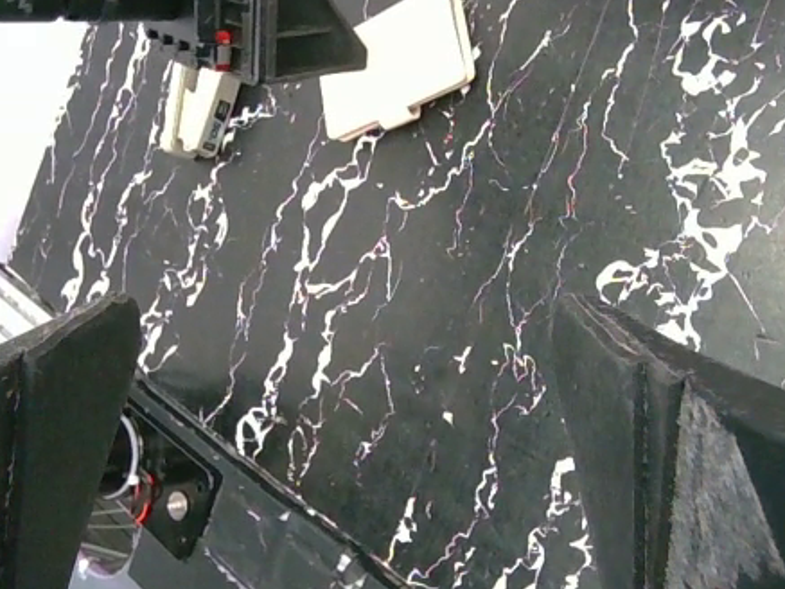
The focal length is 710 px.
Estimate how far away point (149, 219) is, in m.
0.586
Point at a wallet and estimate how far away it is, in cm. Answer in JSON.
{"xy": [401, 63], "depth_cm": 44.1}
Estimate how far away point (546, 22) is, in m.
0.411
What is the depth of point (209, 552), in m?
0.491
